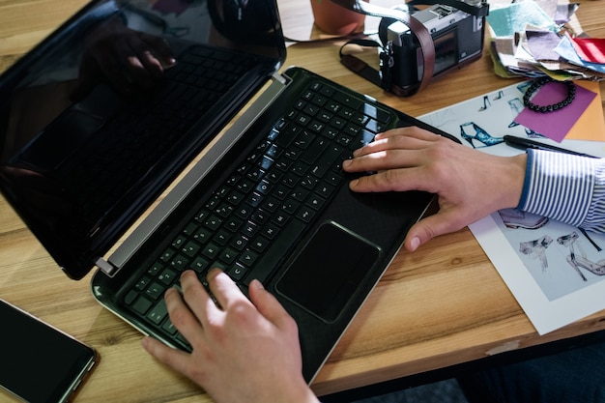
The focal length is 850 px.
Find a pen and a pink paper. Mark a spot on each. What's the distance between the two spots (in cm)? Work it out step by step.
Pen: at (539, 146), depth ≈ 95.8 cm
Pink paper: at (557, 117), depth ≈ 98.9 cm
Difference across the image ≈ 4.6 cm
Depth difference = 98.9 - 95.8 = 3.1 cm
Total distance = √(difference across the image² + depth difference²) = √(4.6² + 3.1²) = 5.5 cm
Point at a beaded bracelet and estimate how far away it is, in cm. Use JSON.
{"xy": [554, 105], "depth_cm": 99.2}
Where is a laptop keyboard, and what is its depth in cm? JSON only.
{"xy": [265, 198], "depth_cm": 91.2}
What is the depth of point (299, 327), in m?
0.84
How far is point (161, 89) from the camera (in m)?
0.88
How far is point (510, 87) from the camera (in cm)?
102.3
